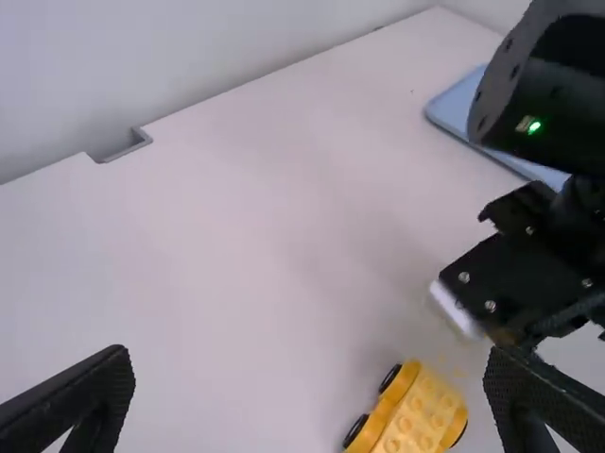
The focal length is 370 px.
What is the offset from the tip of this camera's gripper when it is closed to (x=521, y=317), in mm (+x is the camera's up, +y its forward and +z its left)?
(-12, 99, -111)

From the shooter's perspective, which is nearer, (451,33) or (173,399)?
(173,399)

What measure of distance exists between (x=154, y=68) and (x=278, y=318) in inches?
12.77

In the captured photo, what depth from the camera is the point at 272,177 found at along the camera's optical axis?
41.5 cm

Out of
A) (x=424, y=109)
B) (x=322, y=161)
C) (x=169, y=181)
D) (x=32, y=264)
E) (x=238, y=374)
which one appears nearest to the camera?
(x=238, y=374)

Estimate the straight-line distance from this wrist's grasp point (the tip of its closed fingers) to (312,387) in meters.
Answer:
0.208

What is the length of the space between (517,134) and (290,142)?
0.338 m

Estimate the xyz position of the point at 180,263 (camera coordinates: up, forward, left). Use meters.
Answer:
(-0.030, 0.330, 0.117)

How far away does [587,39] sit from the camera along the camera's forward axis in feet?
0.425

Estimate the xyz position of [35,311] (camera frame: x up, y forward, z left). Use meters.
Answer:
(-0.064, 0.283, 0.214)

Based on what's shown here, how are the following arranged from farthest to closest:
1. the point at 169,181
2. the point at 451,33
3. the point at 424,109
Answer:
the point at 451,33, the point at 424,109, the point at 169,181

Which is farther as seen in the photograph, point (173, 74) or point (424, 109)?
point (424, 109)

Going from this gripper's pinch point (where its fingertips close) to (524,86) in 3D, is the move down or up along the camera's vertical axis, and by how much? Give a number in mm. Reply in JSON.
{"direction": "up", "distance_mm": 88}

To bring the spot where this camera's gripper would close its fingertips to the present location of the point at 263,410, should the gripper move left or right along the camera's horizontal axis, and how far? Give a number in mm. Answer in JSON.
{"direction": "left", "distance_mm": 35}

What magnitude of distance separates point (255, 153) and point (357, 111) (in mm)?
176

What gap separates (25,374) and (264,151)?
0.305 meters

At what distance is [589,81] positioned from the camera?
5.24 inches

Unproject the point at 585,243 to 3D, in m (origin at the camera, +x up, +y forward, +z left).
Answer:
(-0.007, 0.195, -0.147)

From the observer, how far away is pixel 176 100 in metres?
0.474

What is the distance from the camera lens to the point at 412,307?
34.2 centimetres

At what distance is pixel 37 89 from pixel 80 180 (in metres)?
0.091

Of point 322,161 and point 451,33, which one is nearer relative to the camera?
point 322,161

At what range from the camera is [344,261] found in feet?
1.184

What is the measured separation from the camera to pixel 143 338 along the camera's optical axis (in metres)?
0.285

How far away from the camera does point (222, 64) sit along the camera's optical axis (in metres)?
0.496

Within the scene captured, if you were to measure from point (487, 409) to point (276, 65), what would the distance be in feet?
1.742

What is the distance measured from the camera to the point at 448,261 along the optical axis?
1.256ft
